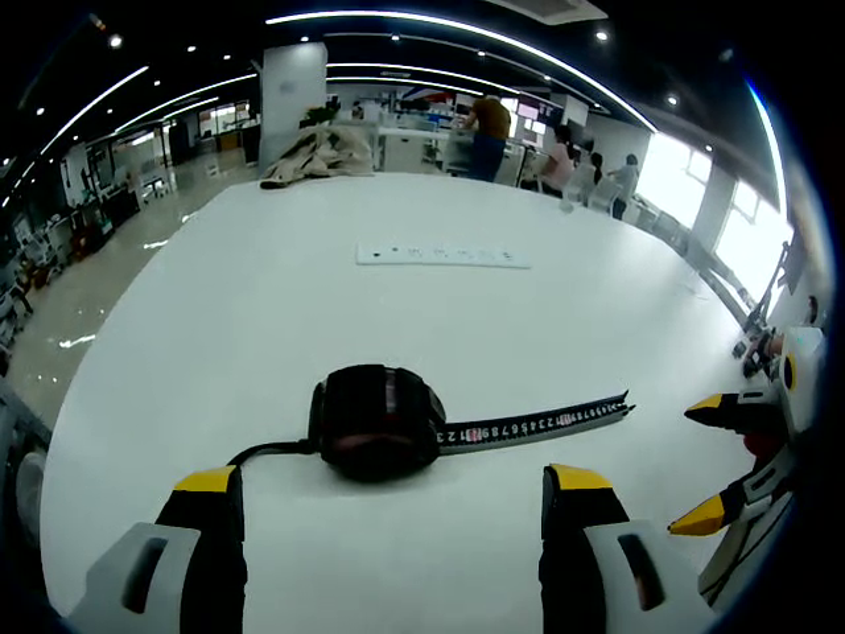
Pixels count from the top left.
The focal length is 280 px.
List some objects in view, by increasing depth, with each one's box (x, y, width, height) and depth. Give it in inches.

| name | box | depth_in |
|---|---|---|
| black tape measure | [230, 365, 404, 114] | 5.7 |
| white power strip | [356, 244, 175, 25] | 16.6 |
| beige cloth | [260, 125, 112, 64] | 30.5 |
| white chair | [561, 162, 34, 49] | 92.1 |
| white chair | [588, 177, 34, 36] | 99.6 |
| white chair | [442, 128, 32, 46] | 104.6 |

